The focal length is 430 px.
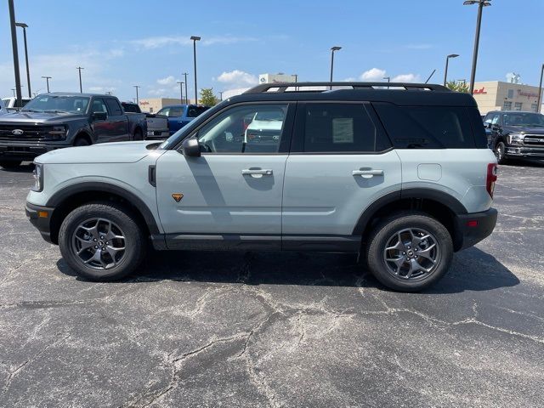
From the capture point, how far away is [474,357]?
3.06m

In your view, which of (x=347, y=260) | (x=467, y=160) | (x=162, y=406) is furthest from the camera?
(x=347, y=260)

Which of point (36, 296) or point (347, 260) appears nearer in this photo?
point (36, 296)

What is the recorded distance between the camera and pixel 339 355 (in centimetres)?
305

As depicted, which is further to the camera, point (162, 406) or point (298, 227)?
point (298, 227)

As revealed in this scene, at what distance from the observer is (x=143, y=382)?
8.89 ft

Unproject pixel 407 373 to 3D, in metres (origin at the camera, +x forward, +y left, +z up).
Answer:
(2.85, -0.89, -1.12)

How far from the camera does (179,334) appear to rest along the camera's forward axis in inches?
130

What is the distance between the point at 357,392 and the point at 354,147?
218 cm

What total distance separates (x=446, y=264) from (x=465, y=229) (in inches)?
14.5

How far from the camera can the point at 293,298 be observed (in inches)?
157

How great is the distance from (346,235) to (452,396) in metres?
1.74

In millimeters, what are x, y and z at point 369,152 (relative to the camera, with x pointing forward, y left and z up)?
(3996, -900, 475)

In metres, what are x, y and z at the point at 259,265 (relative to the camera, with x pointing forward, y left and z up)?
(4.81, 0.14, -0.69)

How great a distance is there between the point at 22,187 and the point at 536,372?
9.48 m

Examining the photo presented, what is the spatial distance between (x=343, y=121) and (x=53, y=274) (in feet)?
10.9

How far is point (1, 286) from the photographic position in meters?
4.12

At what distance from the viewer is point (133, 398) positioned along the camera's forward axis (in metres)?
2.56

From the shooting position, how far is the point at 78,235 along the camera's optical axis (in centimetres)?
422

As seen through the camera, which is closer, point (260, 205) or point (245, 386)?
point (245, 386)

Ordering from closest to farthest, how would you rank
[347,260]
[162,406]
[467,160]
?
1. [162,406]
2. [467,160]
3. [347,260]

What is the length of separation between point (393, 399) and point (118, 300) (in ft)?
8.14

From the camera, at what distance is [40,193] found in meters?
4.20
